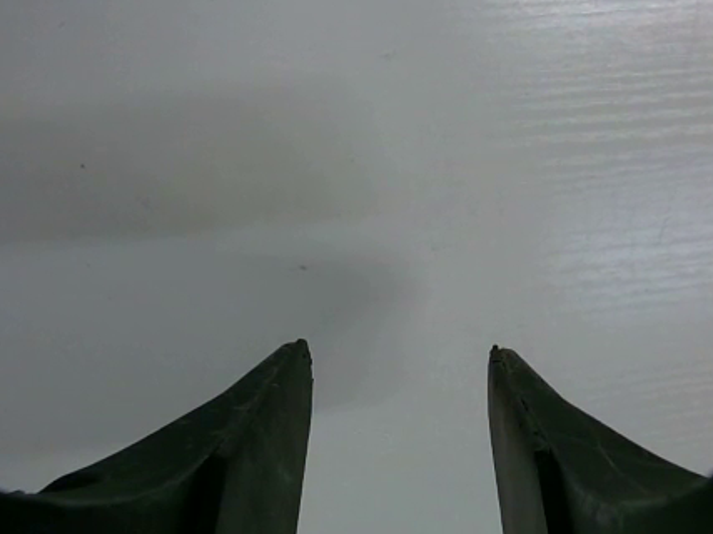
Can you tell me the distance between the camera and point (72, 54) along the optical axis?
0.169m

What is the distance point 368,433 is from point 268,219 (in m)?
0.080

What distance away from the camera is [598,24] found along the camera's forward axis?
0.536 feet

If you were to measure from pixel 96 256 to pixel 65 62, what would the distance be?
0.052 m

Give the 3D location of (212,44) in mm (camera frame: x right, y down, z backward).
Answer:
(-35, -55, -167)

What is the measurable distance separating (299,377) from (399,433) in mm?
92

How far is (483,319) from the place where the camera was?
0.653ft

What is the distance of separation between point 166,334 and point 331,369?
0.165 feet

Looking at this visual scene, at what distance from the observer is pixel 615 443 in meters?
0.085

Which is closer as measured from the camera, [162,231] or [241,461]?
[241,461]

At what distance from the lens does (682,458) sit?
0.728ft

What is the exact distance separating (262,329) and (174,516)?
0.132 m

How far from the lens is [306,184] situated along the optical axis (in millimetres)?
182

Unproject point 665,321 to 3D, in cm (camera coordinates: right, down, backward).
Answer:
(9.9, 1.7, -19.9)

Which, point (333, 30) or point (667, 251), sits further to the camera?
point (667, 251)

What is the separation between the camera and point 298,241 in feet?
0.620

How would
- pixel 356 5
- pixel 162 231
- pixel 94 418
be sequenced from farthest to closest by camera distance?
pixel 94 418
pixel 162 231
pixel 356 5

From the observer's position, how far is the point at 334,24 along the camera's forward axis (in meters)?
0.165

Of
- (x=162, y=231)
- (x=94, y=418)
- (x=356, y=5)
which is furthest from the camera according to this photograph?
(x=94, y=418)

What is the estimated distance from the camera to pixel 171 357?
0.205 m

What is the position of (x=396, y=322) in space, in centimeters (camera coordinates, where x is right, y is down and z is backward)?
(1.3, 1.7, -20.0)

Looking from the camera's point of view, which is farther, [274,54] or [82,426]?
[82,426]

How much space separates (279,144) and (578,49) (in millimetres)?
82
